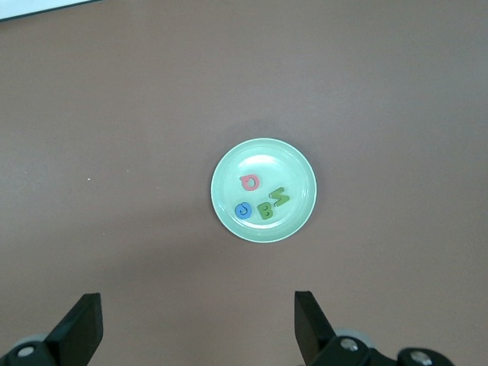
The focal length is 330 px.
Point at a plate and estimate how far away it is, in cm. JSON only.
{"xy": [263, 186], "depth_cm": 63.6}
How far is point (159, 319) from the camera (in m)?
0.665
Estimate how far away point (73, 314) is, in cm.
12.6
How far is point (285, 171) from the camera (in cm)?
63.2
